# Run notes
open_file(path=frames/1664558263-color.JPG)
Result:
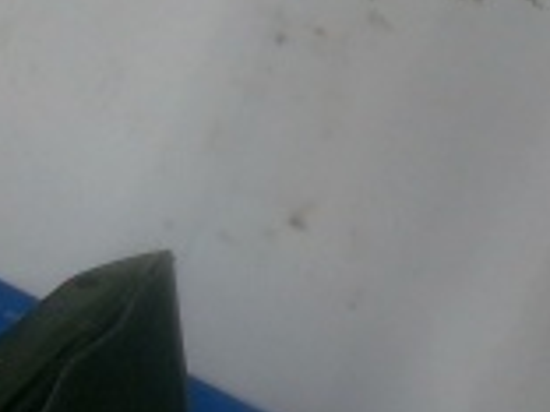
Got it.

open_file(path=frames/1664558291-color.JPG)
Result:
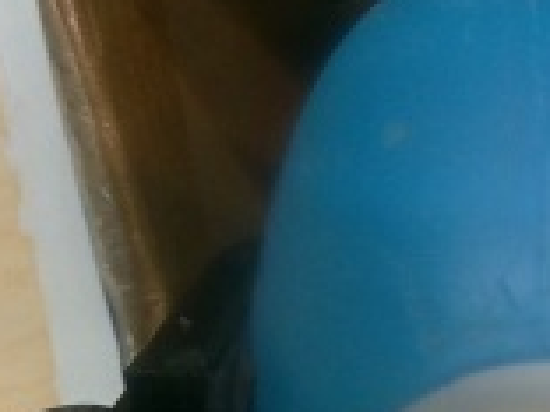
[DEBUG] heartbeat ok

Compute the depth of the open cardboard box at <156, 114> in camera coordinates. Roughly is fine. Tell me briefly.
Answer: Its depth is about 0.12m.
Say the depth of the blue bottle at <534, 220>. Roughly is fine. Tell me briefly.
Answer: It's 0.07m away.
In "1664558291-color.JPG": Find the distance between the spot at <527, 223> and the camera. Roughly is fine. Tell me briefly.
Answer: About 0.07m.
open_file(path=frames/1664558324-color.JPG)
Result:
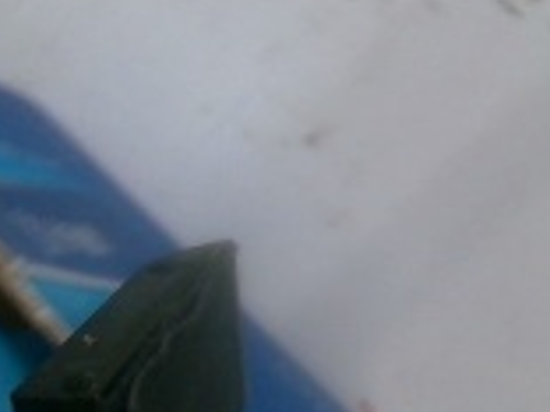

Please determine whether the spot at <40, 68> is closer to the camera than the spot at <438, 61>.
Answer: No.
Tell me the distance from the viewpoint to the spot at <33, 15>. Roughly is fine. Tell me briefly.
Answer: About 0.44m.
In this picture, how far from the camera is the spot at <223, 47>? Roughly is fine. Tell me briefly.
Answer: About 0.41m.
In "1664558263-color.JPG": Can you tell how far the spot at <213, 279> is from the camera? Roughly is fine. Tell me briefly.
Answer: Estimated at 0.35m.
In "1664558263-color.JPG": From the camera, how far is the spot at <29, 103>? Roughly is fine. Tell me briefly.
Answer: The depth is 0.37m.
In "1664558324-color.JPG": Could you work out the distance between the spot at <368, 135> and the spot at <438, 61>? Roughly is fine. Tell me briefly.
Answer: My estimate is 0.05m.
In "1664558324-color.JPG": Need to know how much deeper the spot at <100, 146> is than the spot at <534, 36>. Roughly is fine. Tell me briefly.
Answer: 0.06m, approximately.
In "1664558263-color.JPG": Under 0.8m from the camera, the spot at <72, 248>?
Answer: Yes.
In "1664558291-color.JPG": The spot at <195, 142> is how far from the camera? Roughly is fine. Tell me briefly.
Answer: 0.13m or so.
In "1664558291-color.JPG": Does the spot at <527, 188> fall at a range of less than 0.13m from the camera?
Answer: Yes.
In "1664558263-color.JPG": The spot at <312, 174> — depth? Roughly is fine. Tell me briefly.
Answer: I'd say 0.33m.
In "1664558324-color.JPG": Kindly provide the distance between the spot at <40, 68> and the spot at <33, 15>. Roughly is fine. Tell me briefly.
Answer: I get 0.03m.
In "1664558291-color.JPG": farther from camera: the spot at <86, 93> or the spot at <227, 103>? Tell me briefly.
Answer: That's the spot at <227, 103>.
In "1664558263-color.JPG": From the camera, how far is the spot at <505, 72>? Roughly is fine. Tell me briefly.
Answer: Roughly 0.30m from the viewpoint.
